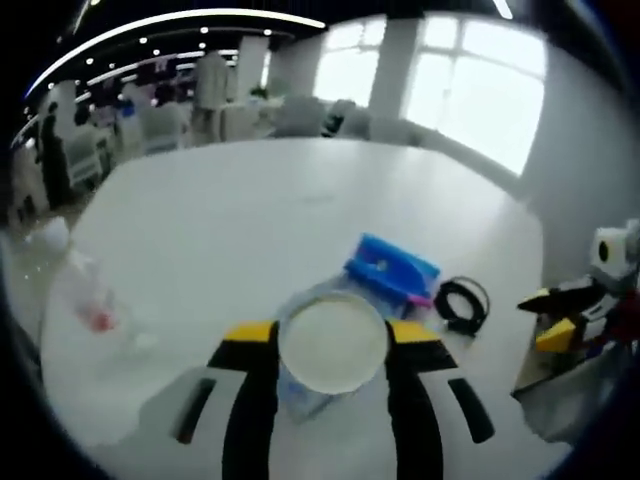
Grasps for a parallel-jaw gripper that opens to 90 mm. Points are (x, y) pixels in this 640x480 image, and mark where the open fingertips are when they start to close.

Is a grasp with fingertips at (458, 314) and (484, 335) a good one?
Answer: Yes

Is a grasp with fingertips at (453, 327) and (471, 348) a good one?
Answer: No

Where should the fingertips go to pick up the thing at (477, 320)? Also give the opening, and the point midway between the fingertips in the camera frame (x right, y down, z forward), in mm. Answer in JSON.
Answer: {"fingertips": [[466, 314], [483, 333]], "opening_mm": 49, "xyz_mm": [246, 150, 273]}

